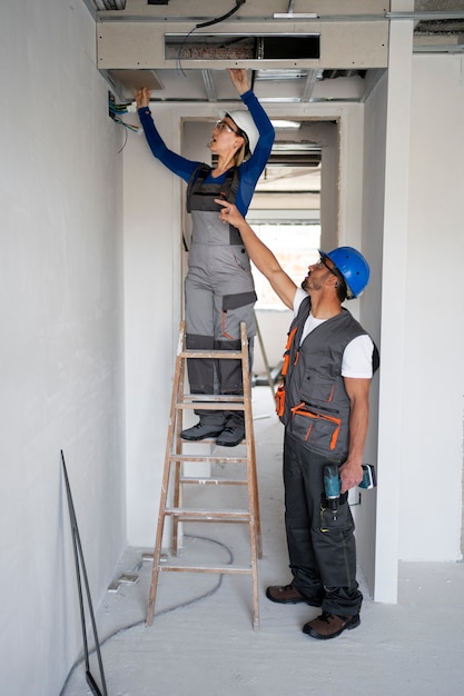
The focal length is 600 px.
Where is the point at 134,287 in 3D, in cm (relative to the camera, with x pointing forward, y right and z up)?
(337, -55, 34)

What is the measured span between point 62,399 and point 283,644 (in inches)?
55.1

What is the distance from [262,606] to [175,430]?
3.16 ft

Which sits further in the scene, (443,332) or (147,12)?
(443,332)

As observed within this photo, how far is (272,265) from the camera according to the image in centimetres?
282

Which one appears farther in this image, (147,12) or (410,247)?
(410,247)

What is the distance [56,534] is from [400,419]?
1635 mm

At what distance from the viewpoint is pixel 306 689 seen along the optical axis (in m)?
2.26

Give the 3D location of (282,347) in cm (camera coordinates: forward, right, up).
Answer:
(1012, 84, 1)

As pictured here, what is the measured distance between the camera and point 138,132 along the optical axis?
3225 millimetres

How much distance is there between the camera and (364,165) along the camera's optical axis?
3260mm

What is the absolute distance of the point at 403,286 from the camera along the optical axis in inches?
111

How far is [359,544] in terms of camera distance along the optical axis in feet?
10.8

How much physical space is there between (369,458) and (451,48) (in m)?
2.14

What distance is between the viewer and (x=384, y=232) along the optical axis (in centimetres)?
281

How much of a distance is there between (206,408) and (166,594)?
3.14 feet

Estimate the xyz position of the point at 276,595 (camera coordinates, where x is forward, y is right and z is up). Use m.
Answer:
(2.90, 0.21, -1.19)

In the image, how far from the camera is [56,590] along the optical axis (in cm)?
211

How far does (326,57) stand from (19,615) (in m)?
2.53

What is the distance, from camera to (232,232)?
2.88 metres
